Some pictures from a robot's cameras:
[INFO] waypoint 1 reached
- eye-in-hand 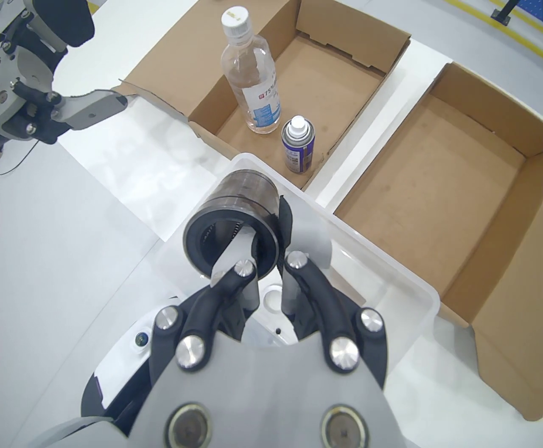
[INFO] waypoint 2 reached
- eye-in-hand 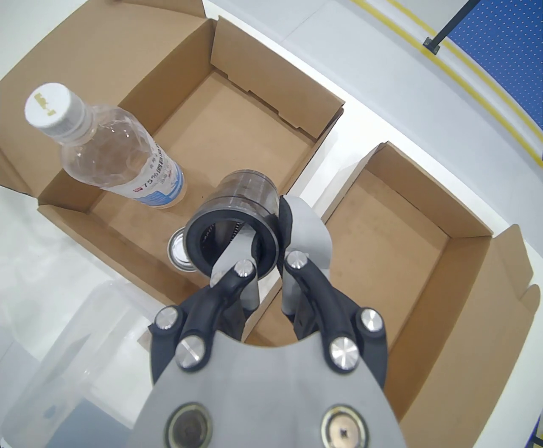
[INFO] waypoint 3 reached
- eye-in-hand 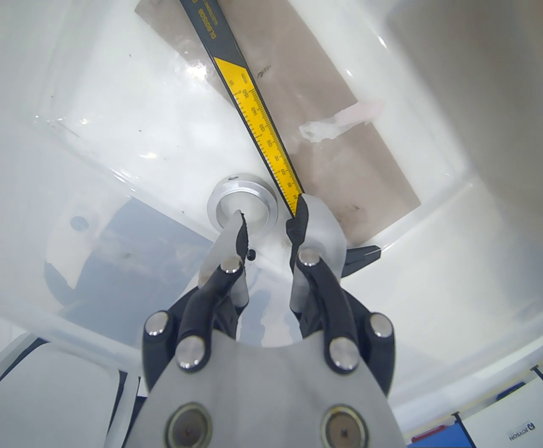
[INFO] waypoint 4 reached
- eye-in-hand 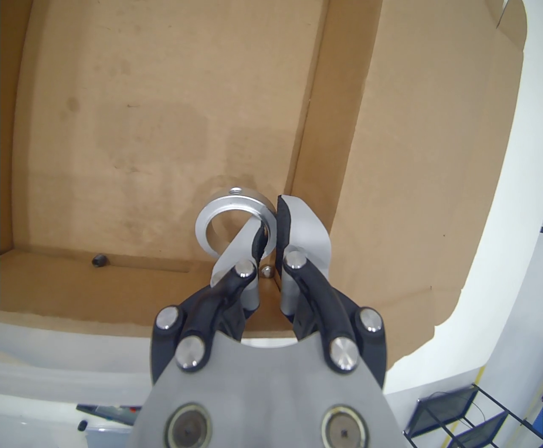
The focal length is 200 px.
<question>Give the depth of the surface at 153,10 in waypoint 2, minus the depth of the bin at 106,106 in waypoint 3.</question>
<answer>16.0 centimetres</answer>
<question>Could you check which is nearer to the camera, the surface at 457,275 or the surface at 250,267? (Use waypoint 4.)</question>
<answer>the surface at 250,267</answer>
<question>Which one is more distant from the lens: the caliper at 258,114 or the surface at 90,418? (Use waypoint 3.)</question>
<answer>the surface at 90,418</answer>
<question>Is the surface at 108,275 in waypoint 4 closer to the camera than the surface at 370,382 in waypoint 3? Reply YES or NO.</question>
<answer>NO</answer>
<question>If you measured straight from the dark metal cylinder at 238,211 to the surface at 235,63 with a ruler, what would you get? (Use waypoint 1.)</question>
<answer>about 22.5 centimetres</answer>
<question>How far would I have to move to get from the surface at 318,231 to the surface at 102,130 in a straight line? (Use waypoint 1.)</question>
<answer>about 54.8 centimetres</answer>
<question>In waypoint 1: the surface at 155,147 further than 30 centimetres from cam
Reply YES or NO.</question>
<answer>YES</answer>
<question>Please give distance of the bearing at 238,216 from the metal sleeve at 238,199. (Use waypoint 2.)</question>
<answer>about 1.1 centimetres</answer>
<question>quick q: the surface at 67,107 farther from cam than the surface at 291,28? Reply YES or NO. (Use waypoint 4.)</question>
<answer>NO</answer>
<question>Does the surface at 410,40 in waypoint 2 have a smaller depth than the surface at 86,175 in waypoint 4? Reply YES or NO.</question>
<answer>NO</answer>
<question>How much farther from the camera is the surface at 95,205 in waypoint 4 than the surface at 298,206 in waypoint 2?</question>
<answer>3.8 centimetres</answer>
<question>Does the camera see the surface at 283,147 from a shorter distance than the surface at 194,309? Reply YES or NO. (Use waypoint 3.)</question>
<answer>NO</answer>
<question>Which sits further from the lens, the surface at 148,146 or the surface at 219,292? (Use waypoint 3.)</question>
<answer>the surface at 148,146</answer>
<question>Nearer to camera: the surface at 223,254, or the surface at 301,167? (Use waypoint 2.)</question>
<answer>the surface at 223,254</answer>
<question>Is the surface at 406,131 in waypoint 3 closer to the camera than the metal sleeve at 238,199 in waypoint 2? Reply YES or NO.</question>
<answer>NO</answer>
